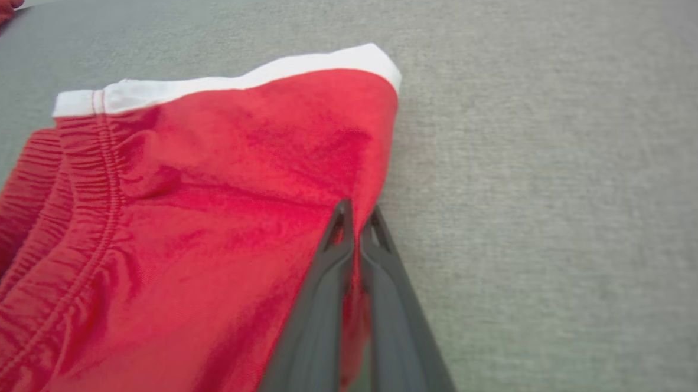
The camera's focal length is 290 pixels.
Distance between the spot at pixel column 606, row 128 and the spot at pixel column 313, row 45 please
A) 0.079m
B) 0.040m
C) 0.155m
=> C
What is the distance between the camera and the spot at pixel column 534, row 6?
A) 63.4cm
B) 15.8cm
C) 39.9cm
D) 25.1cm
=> B
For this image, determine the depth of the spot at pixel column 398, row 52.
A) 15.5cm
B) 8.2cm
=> A
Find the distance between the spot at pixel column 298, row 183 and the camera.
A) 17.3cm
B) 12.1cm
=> B
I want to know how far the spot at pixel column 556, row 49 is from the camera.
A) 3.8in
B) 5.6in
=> B
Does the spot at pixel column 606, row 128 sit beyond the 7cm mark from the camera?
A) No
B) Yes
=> B
